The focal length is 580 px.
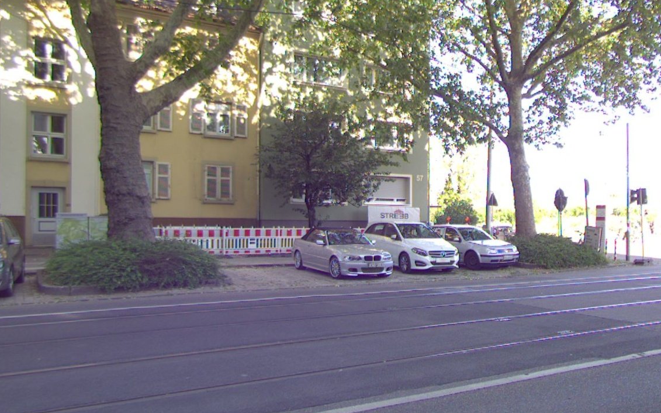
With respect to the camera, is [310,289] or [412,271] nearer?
[310,289]

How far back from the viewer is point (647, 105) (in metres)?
24.4

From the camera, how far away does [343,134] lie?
91.7 ft

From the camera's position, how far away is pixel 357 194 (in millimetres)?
26899

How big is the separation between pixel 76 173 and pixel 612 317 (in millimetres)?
22670

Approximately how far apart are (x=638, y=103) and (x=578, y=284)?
16230mm

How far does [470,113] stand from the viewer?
69.7ft

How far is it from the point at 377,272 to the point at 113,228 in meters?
6.98

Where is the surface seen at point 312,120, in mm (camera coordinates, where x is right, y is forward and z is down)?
(-726, 25575, -3616)

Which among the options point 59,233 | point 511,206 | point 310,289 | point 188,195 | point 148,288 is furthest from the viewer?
point 188,195

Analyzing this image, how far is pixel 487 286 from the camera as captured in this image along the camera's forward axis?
12.1 m

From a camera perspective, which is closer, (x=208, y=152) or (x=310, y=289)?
(x=310, y=289)

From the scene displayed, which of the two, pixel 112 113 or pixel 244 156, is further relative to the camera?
pixel 244 156

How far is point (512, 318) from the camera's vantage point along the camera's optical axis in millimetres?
8010

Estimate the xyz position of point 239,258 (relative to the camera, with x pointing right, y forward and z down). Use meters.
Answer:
(-2.95, 19.67, 1.66)

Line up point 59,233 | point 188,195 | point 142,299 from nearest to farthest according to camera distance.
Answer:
point 142,299, point 59,233, point 188,195

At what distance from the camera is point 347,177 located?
25.4 meters

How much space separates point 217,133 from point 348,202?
7366mm

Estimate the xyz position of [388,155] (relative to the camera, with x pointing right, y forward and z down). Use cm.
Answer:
(323, 3149, -272)

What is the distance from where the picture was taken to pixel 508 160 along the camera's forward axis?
22.1 m

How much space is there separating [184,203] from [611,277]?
63.4ft

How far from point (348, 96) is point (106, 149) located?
17460mm

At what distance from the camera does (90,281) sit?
13.1 m
